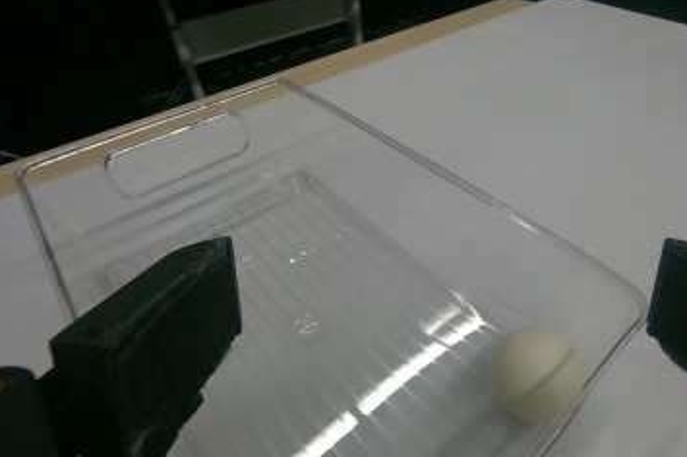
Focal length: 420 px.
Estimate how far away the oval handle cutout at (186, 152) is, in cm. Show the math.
True size: about 10.6 cm
Edges: (113, 179), (244, 132)
Size in the image = sqrt((244 - 113)^2 + (179 - 132)^2) = 139 px
Depth = focal length * true size / size in the image = 420 * 10.6 / 139 = 32.0 cm
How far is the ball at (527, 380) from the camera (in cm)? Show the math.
True size: about 3.9 cm
Edges: (503, 406), (568, 340)
Size in the image = sqrt((568 - 503)^2 + (406 - 340)^2) = 93 px
Depth = focal length * true size / size in the image = 420 * 3.9 / 93 = 17.6 cm
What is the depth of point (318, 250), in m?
0.278
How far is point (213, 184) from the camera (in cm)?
33.3
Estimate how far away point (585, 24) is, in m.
0.569
